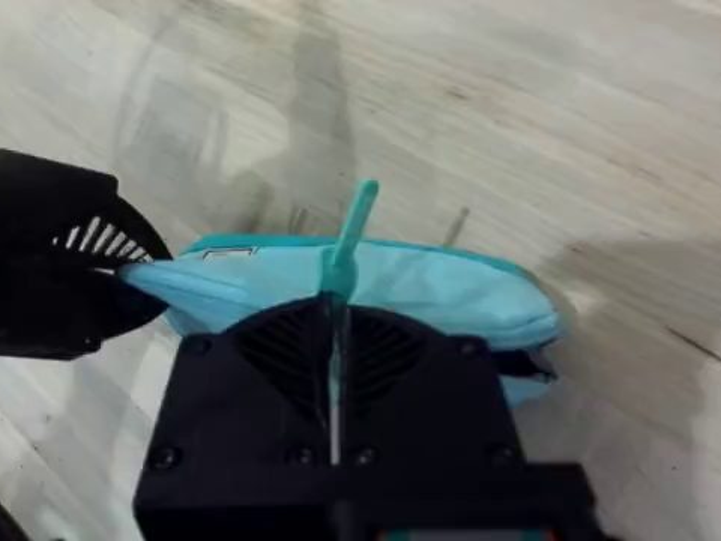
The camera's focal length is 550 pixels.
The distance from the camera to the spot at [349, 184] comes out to 33.1 cm.
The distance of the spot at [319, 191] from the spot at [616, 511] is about 23.2 cm.
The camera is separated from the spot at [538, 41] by 29.6 cm.
